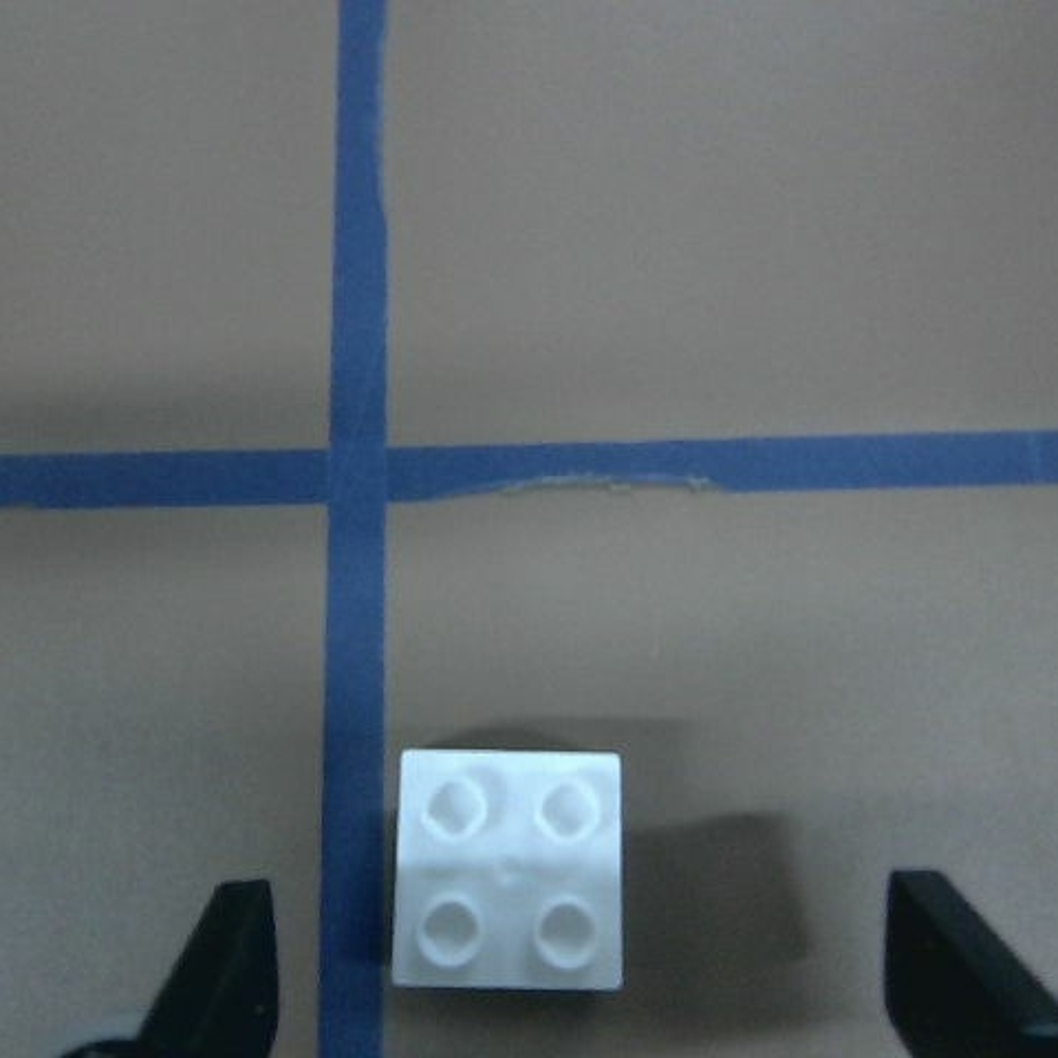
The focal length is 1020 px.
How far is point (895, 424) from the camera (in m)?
0.18
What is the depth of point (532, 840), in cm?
14.2
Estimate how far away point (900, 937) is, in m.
0.14
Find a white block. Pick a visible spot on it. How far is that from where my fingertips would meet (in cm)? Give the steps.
Where the fingertips would meet: at (574, 899), depth ≈ 16.0 cm
White block: at (505, 836), depth ≈ 14.2 cm
Forward = object depth - fingertip depth = 14.2 - 16.0 = -1.8 cm
Right of the fingertips ≈ -1.1 cm
Down from the fingertips ≈ -1.5 cm
Total distance = √(forward² + right² + down²) = √((-1.8)² + (-1.1)² + (-1.5)²) = 2.6 cm
